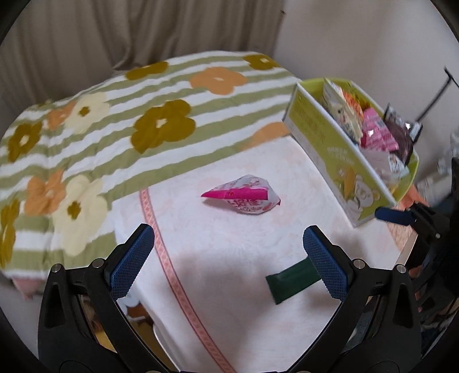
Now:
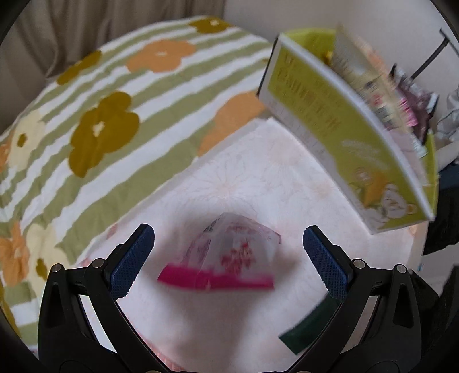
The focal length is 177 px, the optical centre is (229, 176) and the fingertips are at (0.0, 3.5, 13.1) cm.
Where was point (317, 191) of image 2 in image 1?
[311, 182]
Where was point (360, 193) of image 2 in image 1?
[341, 187]
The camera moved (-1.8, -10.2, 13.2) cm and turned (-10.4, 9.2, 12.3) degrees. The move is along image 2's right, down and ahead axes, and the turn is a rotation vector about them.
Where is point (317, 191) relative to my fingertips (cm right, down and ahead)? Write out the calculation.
In image 1: (311, 182)
Lens distortion: small
With the camera's turn undone = (311, 182) rotated by (10.4, -9.2, -12.3) degrees = (276, 136)
Disparity in y = 136 - 191 = -55 px
Pixels from centre = 136 - 176 = -40 px
Depth = (focal length * move down - pixels from centre * move ahead) / disparity = (177 * (-10.2) - (-40) * 13.2) / (-55) = (-1805.4 - (-528)) / (-55) = -1277.4 / (-55) = 23.2 cm
Right of the camera ≈ 12.6 cm
Down from the camera ≈ 2.3 cm
From the fingertips = (right, down, depth) - fingertips = (12.6, 2.3, 23.2) - (0.0, 3.5, 13.1) = (12.6, -1.2, 10.1) cm
Between the fingers? no
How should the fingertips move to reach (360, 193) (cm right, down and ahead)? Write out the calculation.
In image 1: (341, 187)
Lens distortion: too large to triangulate
Depth ≈ 20.0 cm
Right of the camera ≈ 18.5 cm
Down from the camera ≈ 2.4 cm
From the fingertips = (right, down, depth) - fingertips = (18.5, 2.4, 20.0) - (0.0, 3.5, 13.1) = (18.5, -1.1, 6.9) cm
Between the fingers? no
